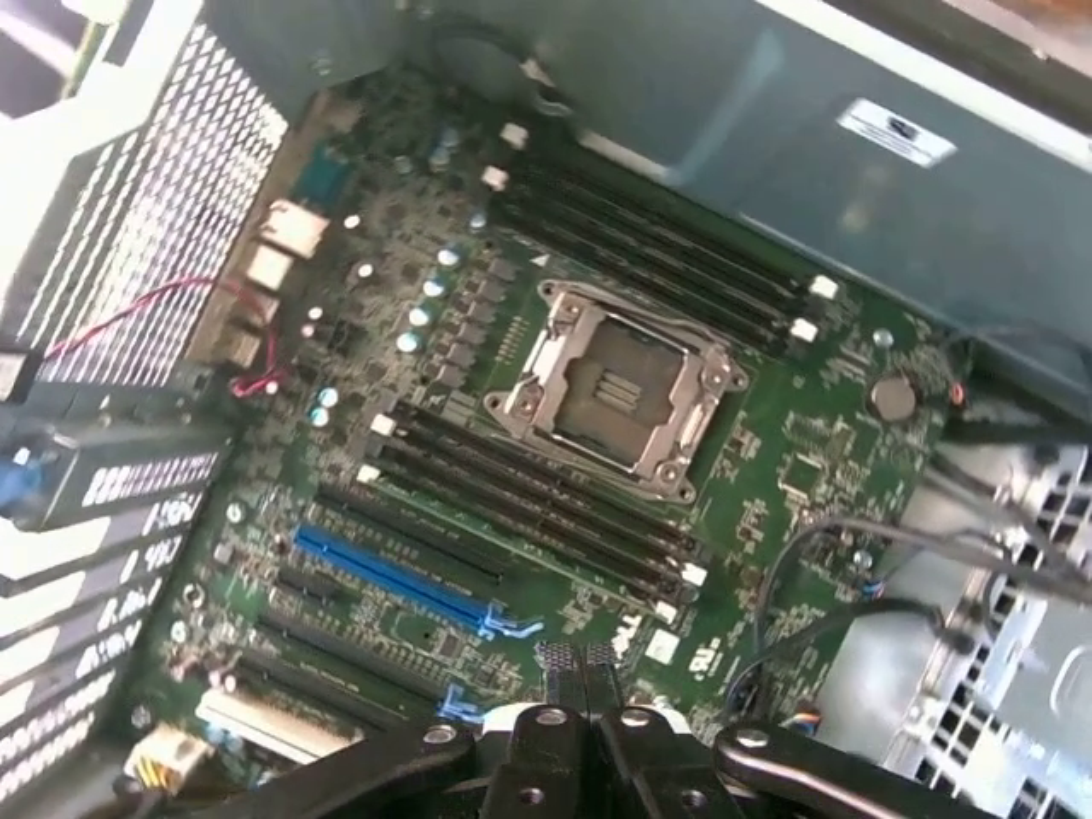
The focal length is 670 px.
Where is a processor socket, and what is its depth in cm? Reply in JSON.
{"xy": [620, 391], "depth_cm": 30.4}
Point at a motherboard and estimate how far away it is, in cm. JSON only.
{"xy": [570, 400], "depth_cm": 30.1}
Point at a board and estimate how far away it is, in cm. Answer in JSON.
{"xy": [797, 451], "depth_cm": 30.8}
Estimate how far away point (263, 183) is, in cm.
26.3
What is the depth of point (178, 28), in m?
0.165
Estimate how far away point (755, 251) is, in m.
0.306
